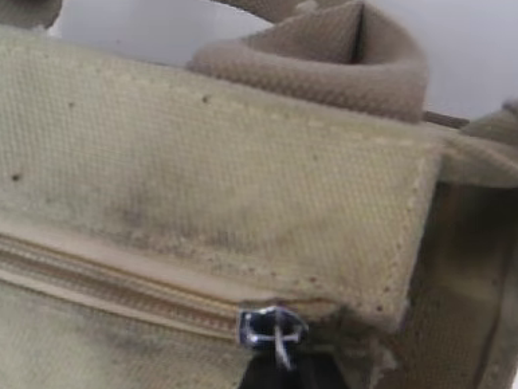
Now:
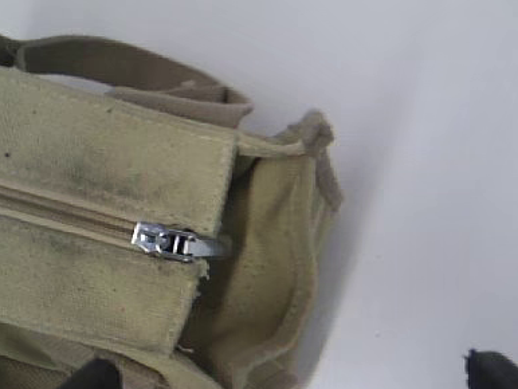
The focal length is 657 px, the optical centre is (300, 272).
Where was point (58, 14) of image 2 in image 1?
out of view
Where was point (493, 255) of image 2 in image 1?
out of view
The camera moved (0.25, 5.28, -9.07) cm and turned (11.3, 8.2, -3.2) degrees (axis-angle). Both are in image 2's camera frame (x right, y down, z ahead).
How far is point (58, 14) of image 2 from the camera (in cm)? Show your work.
In image 1: out of view, so can't triangulate
Depth ≈ 41.7 cm
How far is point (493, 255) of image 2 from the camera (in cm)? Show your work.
In image 1: out of view, so can't triangulate
Depth ≈ 38.5 cm
